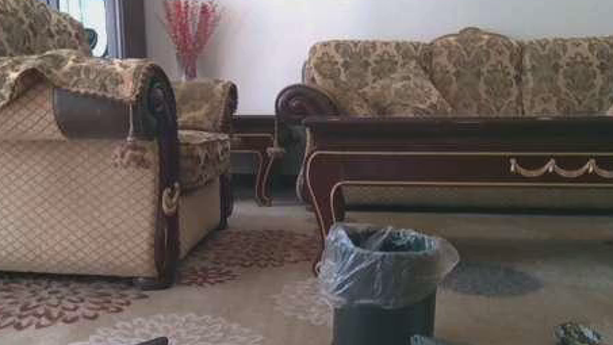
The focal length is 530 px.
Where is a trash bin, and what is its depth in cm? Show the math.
Location: (380, 272)
Opposite edges: (320, 283), (433, 314)
Apparent span = √((433 - 320)² + (314 - 283)²) = 117 px
Physical span ≈ 24.9 cm
Distance = focal length · physical span / apparent span = 530 · 24.9 / 117 = 112.8 cm
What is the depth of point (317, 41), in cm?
357.3
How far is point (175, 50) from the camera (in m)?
3.720
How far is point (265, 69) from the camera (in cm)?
366.0
